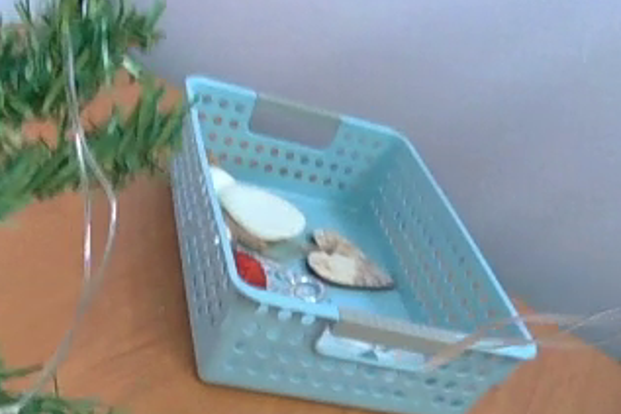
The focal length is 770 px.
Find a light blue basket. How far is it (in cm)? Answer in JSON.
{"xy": [345, 348], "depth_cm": 45.8}
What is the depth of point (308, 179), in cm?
70.2
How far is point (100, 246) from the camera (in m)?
0.552
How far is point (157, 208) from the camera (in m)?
0.619
